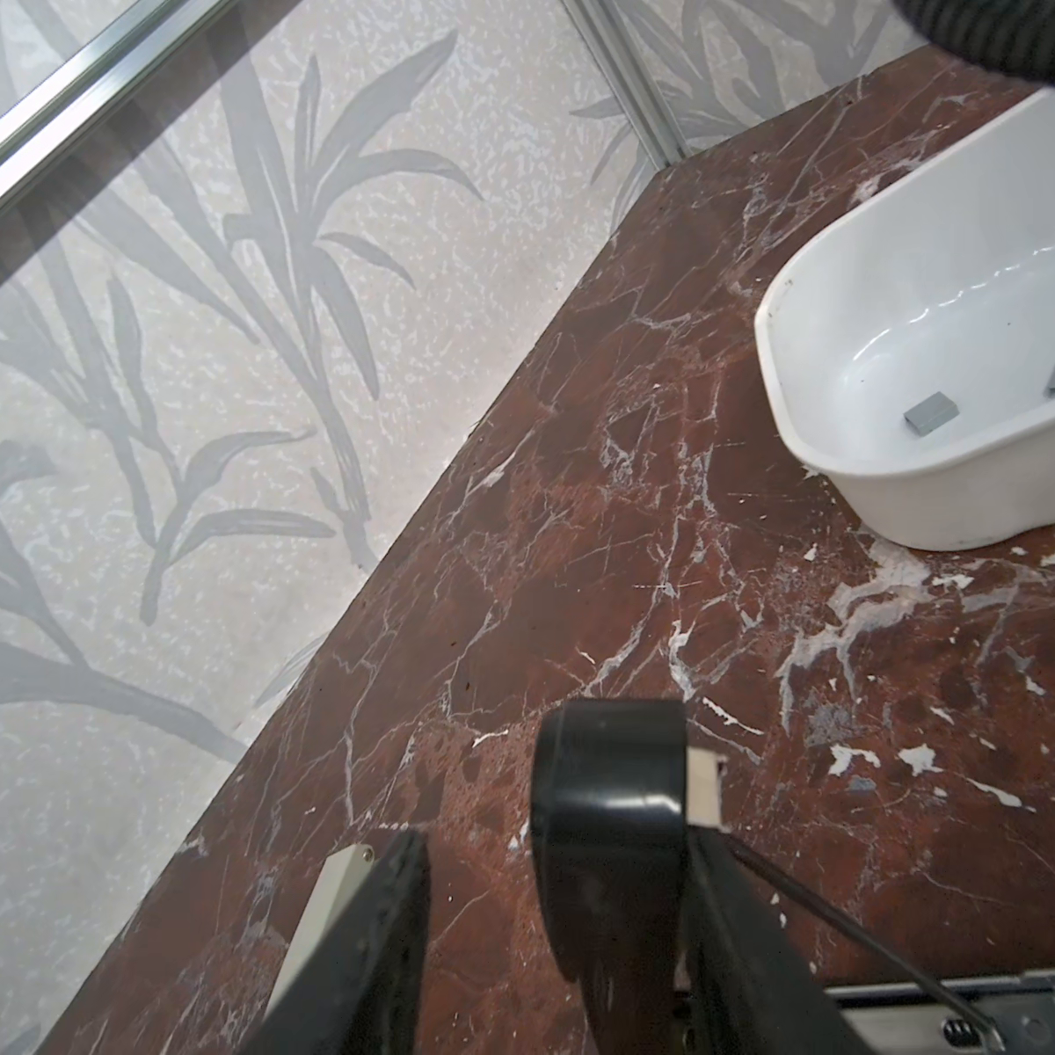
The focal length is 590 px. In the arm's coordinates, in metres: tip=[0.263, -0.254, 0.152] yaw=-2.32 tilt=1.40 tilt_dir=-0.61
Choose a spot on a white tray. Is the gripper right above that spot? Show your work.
White tray: at (946, 497)
Where the gripper would land: (864, 1053)
Error right in the image ~ 0.095 m
Error up in the image ~ 0.123 m
Image right, in the arm's axes = (cos(yaw), sin(yaw)) = (cos(-2.32), sin(-2.32)) = (-0.681, -0.732)
Image up, in the arm's axes = (-sin(yaw), cos(yaw)) = (0.732, -0.681)
Move = error right * image right + error up * image up = 0.095 * (-0.681, -0.732) + 0.123 * (0.732, -0.681) = (0.025, -0.153) m
Target = tip + move = (0.263, -0.254) + (0.025, -0.153) = (0.288, -0.407) m
Length of the move = sqrt(0.025**2 + (-0.153)**2) = 0.155 m
Lined up (within 0.02 m)? 0.155 >= 0.02, so no
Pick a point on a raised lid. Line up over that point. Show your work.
Raised lid: at (607, 786)
Where the gripper would land: (864, 1053)
Error right in the image ~ 0.018 m (as if seen from straight overhead; perspective puts the point's pixel left of the landing spot)
Error up in the image ~ 0.002 m
Image right, in the arm's axes = (cos(yaw), sin(yaw)) = (cos(-2.32), sin(-2.32)) = (-0.681, -0.732)
Image up, in the arm's axes = (-sin(yaw), cos(yaw)) = (0.732, -0.681)
Move = error right * image right + error up * image up = 0.018 * (-0.681, -0.732) + 0.002 * (0.732, -0.681) = (-0.011, -0.015) m
Target = tip + move = (0.263, -0.254) + (-0.011, -0.015) = (0.252, -0.269) m
Length of the move = sqrt((-0.011)**2 + (-0.015)**2) = 0.019 m
Lined up before moving (within 0.02 m)? 0.019 < 0.02, so yes
